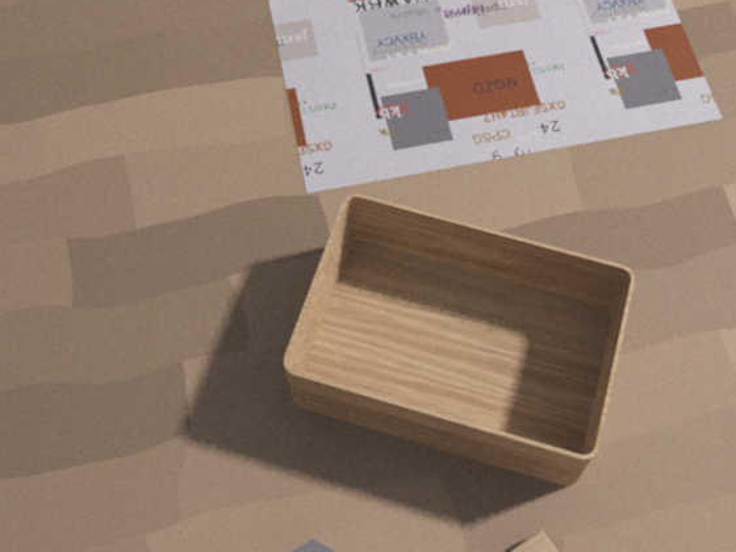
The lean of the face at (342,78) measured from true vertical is 90°.
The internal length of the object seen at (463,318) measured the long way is 123 millimetres.
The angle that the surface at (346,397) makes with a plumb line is 0°.
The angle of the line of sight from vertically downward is 25°.
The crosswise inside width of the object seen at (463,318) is 82 millimetres.
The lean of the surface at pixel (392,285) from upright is 90°.
